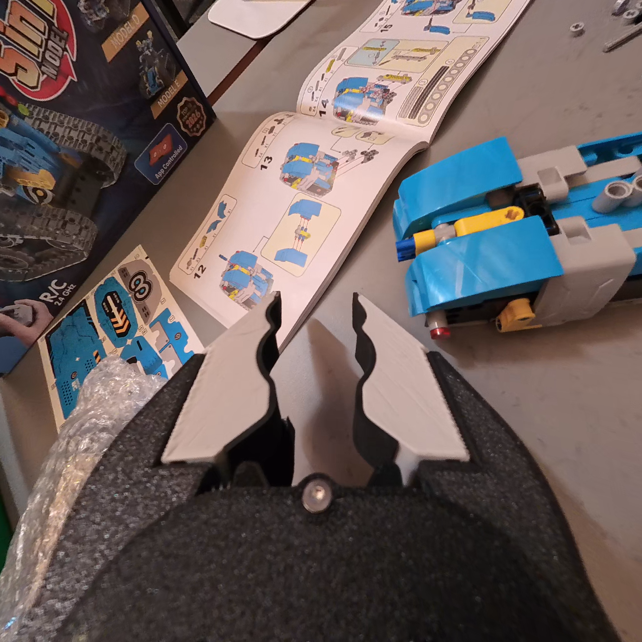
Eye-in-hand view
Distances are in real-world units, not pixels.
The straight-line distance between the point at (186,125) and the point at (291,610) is 34.3 cm.
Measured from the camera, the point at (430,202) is 11.4 cm away.
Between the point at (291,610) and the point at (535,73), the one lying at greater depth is the point at (535,73).
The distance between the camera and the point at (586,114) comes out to 16.0 cm.
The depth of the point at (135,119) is 22.7 cm.
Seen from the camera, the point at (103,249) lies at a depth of 25.7 cm.
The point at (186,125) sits 26.0 cm from the camera.
